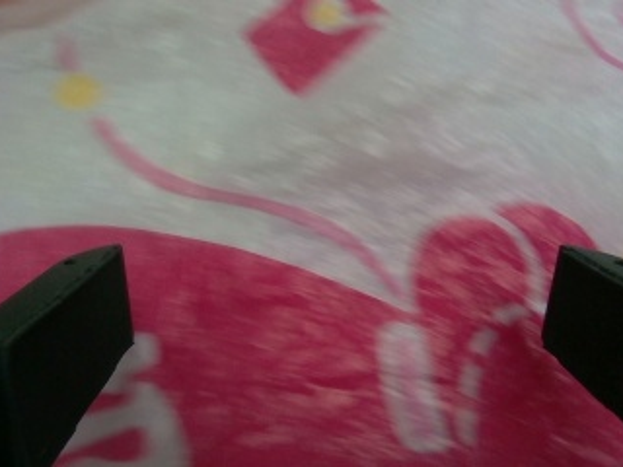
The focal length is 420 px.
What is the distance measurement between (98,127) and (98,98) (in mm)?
13

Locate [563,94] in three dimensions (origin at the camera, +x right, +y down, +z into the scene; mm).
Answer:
(84, -46, 142)

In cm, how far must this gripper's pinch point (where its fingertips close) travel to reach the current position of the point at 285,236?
1.8

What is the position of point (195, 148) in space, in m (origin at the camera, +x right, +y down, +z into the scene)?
(-0.037, -0.027, 0.134)

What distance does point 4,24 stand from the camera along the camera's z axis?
15.7 centimetres

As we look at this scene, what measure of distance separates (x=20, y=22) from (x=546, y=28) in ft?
0.642

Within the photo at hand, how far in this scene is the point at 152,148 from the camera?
0.438 feet

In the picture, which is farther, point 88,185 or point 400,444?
point 88,185

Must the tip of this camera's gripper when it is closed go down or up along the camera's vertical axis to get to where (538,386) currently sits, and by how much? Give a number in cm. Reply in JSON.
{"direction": "down", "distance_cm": 3.1}

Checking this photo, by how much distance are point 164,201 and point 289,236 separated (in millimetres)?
39

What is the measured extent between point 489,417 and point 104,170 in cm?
13.0

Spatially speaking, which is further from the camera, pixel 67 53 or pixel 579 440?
pixel 67 53

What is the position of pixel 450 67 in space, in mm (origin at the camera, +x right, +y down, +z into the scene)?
(48, -57, 146)

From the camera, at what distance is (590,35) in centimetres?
15.3

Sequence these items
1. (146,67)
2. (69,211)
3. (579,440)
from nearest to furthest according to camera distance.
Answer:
1. (579,440)
2. (69,211)
3. (146,67)

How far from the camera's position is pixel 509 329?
0.114 meters

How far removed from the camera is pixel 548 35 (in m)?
0.152

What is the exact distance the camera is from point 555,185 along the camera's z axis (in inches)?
5.07

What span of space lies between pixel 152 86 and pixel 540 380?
5.74 inches

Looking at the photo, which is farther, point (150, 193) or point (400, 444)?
point (150, 193)

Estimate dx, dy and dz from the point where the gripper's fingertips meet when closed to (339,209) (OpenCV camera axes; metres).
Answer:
(0.003, -0.014, 0.015)

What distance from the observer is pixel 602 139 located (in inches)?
5.33

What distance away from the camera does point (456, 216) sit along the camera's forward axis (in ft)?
0.410

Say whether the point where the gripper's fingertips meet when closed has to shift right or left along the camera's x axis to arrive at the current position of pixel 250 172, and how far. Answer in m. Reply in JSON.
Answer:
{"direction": "left", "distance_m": 0.024}

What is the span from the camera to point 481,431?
0.342 feet

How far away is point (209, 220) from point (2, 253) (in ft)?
0.198

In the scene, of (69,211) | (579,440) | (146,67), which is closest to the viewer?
(579,440)
